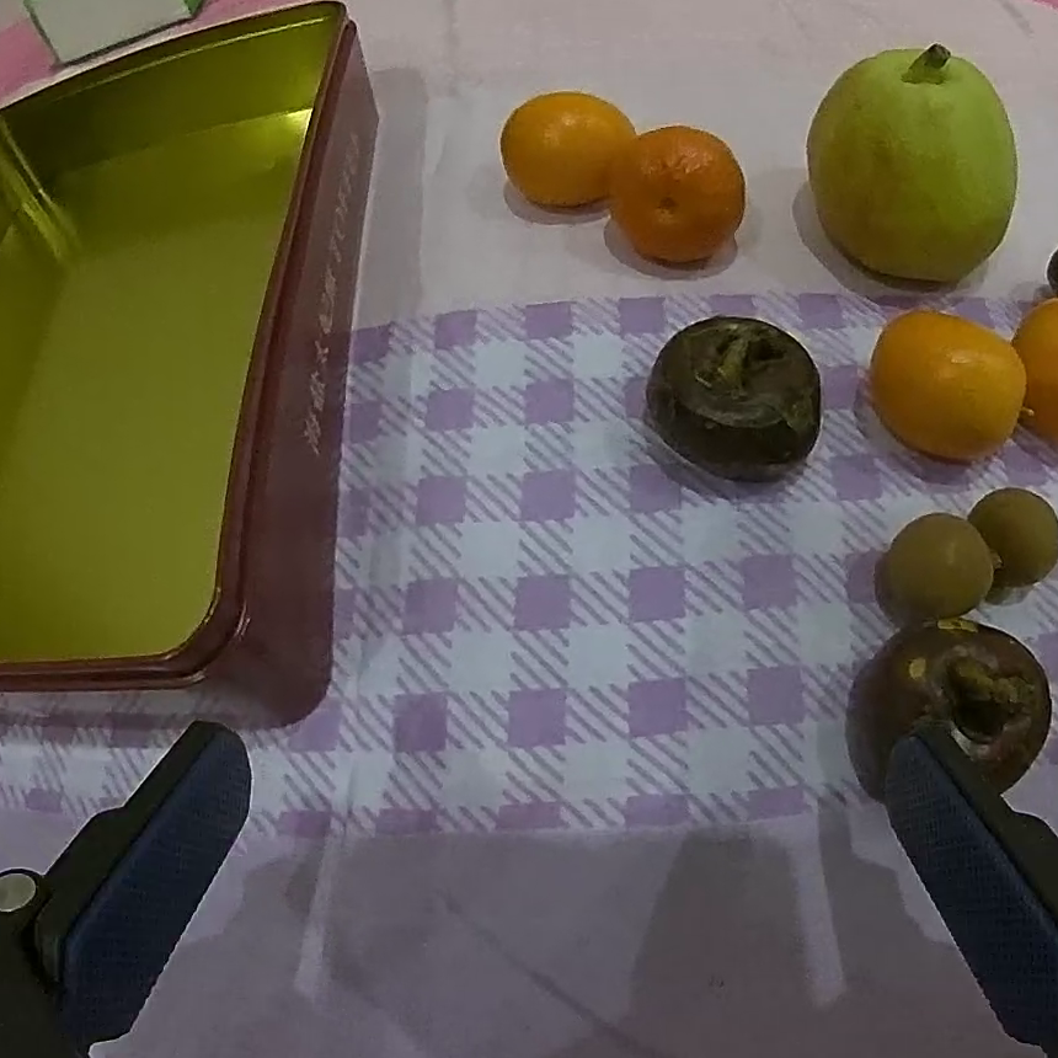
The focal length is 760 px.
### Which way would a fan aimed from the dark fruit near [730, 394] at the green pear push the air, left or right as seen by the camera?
right

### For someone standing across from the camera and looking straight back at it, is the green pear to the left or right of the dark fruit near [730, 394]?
left

